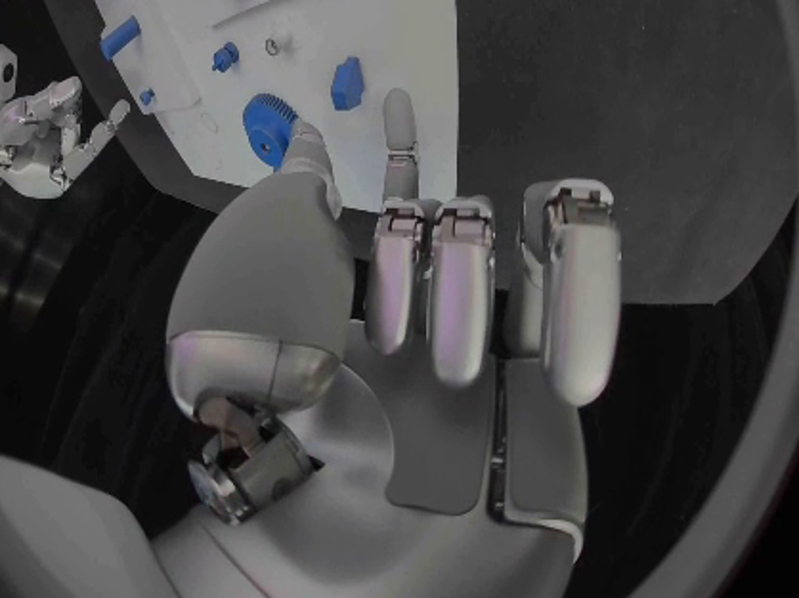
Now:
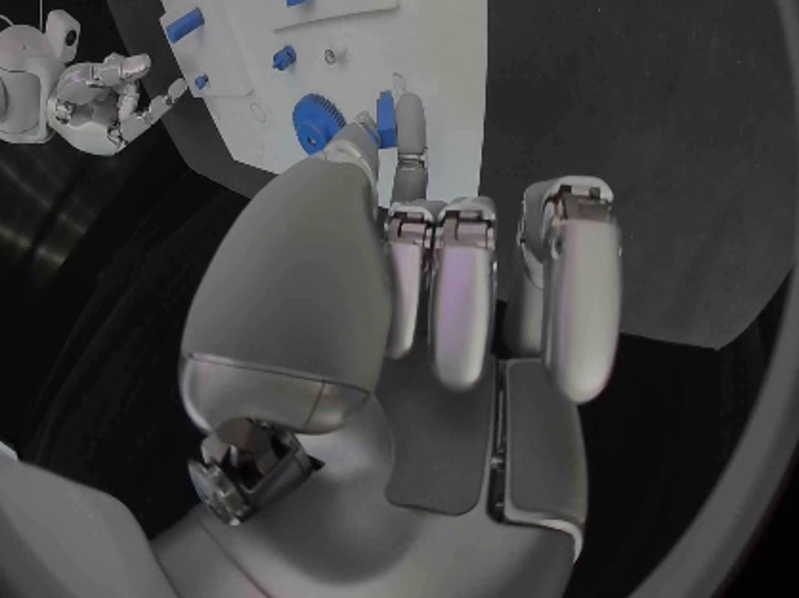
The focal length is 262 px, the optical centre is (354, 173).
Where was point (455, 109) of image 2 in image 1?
[424, 89]
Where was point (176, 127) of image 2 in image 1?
[135, 148]
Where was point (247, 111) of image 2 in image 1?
[198, 122]
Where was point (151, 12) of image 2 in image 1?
[93, 29]
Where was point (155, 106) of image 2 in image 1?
[97, 135]
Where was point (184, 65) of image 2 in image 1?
[129, 82]
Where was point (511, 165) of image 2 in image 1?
[492, 145]
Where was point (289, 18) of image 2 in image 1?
[224, 9]
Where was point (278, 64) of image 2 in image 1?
[218, 64]
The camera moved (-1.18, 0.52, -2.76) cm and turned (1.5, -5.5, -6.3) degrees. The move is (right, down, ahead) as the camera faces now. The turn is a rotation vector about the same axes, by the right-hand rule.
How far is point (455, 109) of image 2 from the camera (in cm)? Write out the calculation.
Match in image 1: (424, 89)
Lens distortion: too large to triangulate
Estimated depth: about 17.3 cm
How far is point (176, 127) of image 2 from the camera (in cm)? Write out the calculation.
Match in image 1: (135, 148)
Lens distortion: too large to triangulate
Estimated depth: about 50.5 cm
